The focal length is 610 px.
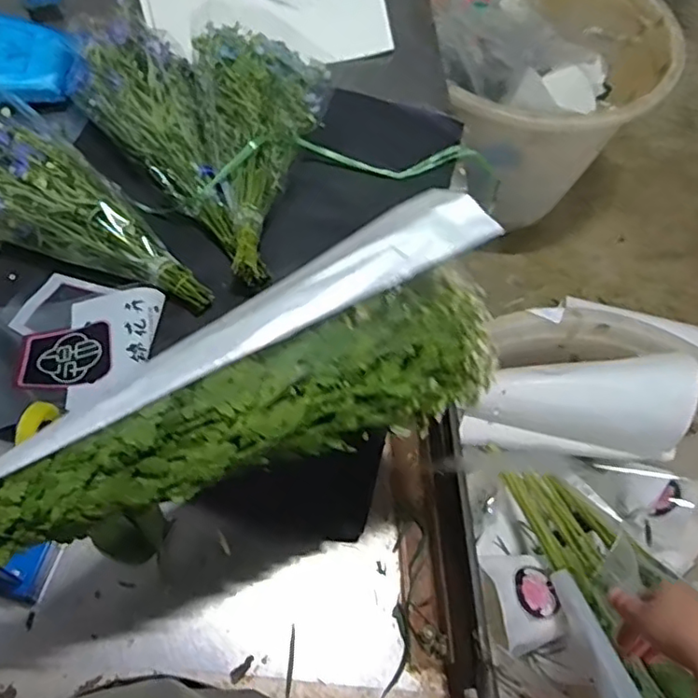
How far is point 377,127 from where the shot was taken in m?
1.10

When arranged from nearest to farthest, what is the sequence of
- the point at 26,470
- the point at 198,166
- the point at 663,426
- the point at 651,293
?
the point at 26,470, the point at 198,166, the point at 663,426, the point at 651,293

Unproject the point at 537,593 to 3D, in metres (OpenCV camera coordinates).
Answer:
(0.310, 0.403, 1.012)

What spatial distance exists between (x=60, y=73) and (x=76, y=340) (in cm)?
52.0

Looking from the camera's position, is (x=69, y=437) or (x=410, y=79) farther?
(x=410, y=79)

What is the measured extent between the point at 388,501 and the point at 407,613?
0.427ft

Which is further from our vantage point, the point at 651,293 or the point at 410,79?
the point at 651,293

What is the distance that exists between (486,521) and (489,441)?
0.15m

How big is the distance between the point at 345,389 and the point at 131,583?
391mm

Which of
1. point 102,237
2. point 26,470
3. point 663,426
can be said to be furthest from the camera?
point 663,426

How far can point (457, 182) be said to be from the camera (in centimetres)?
104.1

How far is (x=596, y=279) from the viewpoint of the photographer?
1954 millimetres

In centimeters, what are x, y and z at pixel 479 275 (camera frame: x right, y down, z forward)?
(40.5, -22.8, 194.6)

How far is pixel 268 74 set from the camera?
3.288 feet

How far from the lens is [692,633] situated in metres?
0.48

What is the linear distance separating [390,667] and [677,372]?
779mm

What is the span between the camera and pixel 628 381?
45.42 inches

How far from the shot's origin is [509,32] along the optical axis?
1.76 metres

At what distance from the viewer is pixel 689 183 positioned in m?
2.19

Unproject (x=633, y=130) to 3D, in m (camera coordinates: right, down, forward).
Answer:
(1.035, -0.798, 2.326)

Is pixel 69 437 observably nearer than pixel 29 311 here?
Yes

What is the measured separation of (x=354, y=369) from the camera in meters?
0.47

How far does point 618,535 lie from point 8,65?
1307 mm
